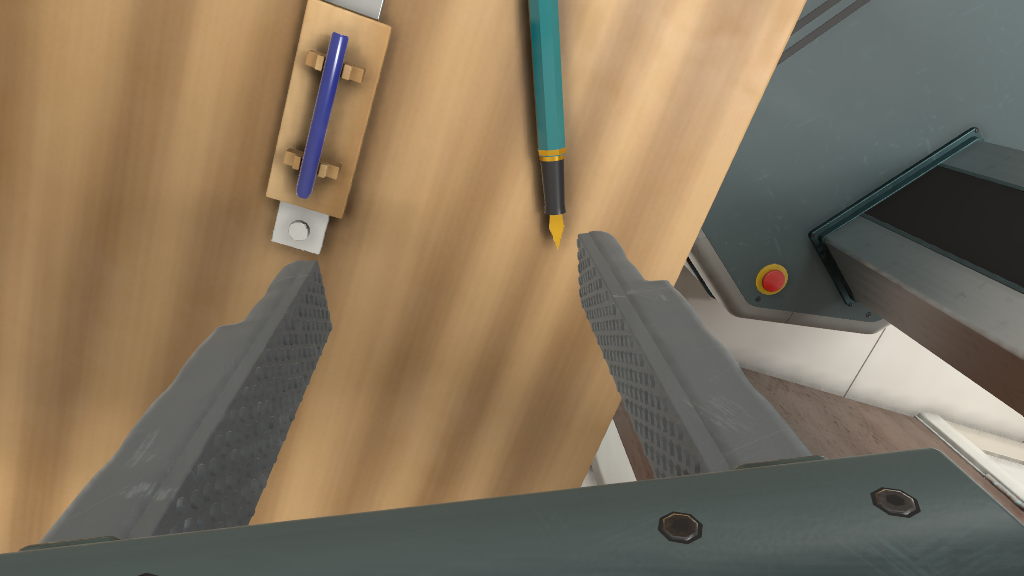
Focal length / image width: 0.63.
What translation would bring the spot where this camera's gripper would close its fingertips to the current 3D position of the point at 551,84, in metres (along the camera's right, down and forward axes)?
(0.036, -0.088, 0.079)

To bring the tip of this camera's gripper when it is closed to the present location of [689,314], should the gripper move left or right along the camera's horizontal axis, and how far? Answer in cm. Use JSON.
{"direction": "right", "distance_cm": 5.8}

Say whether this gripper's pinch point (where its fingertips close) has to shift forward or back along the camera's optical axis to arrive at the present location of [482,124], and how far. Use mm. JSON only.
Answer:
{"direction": "forward", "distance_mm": 95}

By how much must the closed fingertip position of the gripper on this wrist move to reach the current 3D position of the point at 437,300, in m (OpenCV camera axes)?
(-0.020, 0.009, 0.127)

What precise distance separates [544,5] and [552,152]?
6.2cm

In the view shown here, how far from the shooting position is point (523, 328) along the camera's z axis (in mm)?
344

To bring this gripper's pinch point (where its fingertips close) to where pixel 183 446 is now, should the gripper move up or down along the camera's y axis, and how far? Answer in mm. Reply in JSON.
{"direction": "down", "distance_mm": 29}

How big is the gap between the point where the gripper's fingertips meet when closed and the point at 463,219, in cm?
11.6

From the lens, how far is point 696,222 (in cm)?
32.9

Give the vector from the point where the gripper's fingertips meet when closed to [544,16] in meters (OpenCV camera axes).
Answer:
(0.033, -0.113, 0.068)

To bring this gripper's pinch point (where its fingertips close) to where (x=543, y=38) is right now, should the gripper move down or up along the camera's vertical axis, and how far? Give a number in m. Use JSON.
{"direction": "up", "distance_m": 0.105}

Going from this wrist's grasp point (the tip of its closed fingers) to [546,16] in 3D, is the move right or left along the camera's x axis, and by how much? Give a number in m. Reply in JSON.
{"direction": "right", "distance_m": 0.033}

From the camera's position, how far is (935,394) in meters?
1.36

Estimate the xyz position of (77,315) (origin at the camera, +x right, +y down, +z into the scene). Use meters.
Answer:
(-0.216, 0.014, 0.323)

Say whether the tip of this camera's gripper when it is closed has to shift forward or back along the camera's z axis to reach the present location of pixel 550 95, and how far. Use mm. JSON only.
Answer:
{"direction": "forward", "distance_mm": 81}

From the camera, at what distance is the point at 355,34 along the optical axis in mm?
278

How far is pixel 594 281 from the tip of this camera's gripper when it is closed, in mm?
50

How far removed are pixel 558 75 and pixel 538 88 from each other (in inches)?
0.41

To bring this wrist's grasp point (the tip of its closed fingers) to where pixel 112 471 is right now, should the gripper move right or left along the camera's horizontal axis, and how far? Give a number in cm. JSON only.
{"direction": "left", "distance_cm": 4.7}
